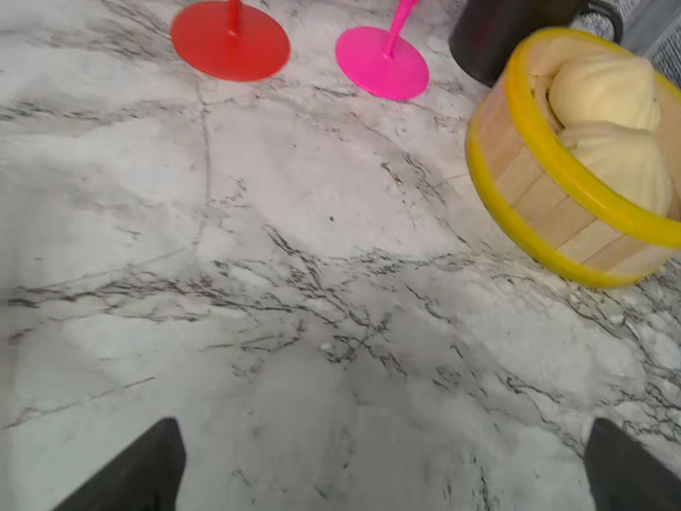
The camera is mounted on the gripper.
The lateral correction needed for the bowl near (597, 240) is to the right.
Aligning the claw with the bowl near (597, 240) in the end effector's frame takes 117 millimeters to the right and 30 millimeters down.
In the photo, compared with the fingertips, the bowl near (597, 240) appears higher.
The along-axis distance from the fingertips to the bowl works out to 141 millimeters.
